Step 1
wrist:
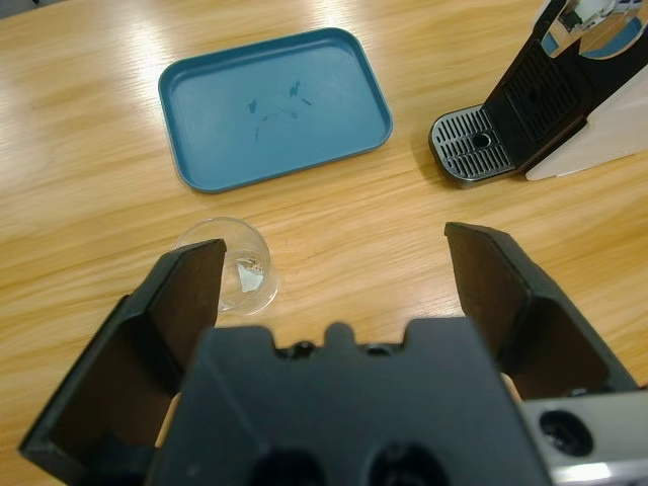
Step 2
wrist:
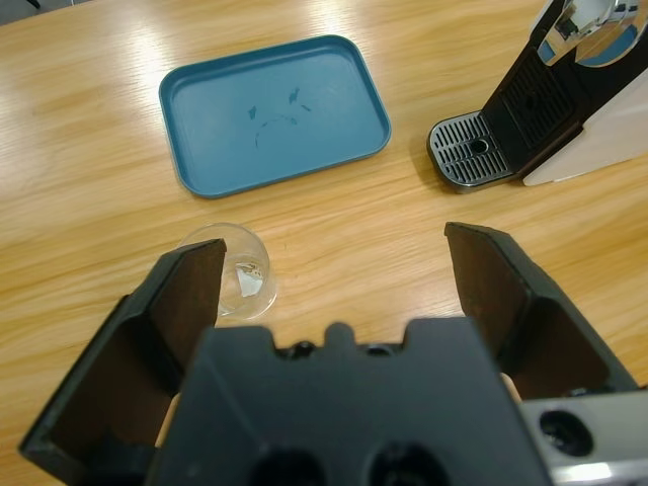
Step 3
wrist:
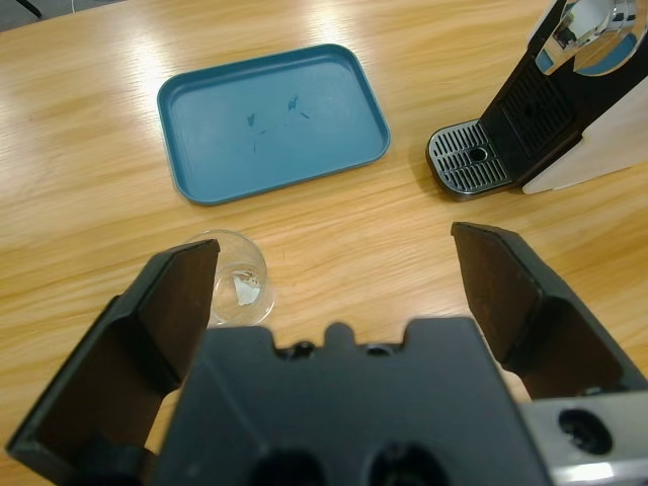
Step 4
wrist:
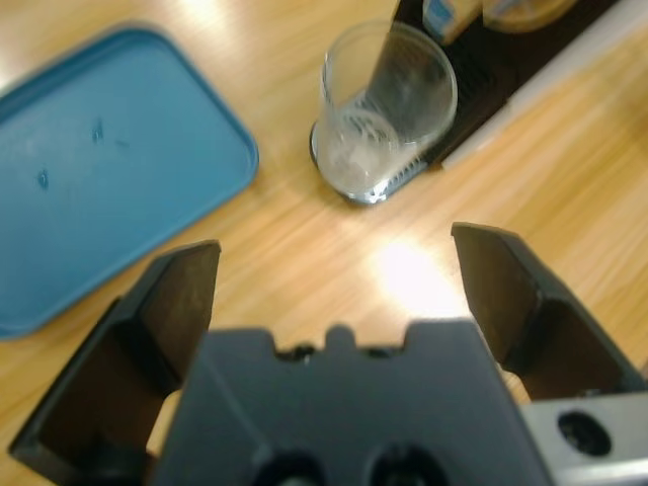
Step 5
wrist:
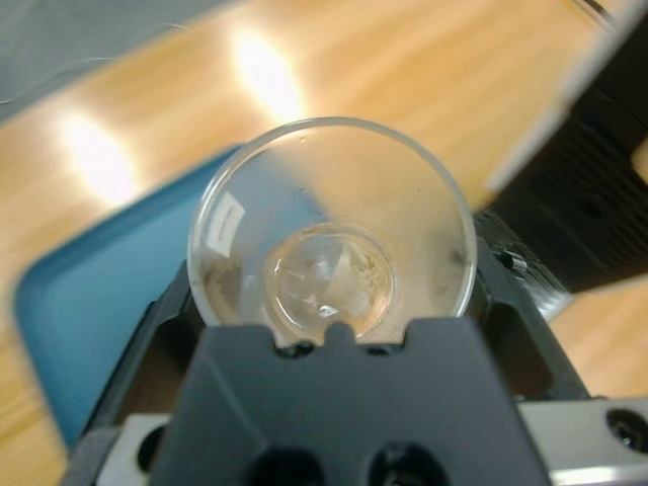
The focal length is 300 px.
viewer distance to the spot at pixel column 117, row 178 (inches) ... 10
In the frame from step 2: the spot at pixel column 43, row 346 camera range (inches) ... 11
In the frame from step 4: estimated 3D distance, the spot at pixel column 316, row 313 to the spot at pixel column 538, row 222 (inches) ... 9
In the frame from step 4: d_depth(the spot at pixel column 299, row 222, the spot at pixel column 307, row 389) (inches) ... 8
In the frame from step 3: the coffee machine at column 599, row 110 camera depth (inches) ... 9
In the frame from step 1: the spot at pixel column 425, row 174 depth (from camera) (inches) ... 13
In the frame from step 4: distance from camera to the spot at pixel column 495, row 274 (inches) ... 4
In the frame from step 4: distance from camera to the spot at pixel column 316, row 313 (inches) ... 9
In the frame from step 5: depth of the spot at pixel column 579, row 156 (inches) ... 6
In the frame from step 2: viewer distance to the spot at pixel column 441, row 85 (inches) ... 15
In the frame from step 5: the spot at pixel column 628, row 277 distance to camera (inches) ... 6
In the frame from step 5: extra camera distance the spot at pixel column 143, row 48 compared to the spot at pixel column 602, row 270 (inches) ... 5
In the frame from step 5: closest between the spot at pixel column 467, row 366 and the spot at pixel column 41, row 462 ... spot at pixel column 467, row 366
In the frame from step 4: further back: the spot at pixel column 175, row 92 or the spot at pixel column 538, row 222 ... spot at pixel column 538, row 222
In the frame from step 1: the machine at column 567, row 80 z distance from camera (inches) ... 9
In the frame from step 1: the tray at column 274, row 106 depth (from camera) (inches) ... 14
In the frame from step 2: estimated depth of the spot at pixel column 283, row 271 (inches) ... 12
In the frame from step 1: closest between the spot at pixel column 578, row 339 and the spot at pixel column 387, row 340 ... spot at pixel column 578, row 339
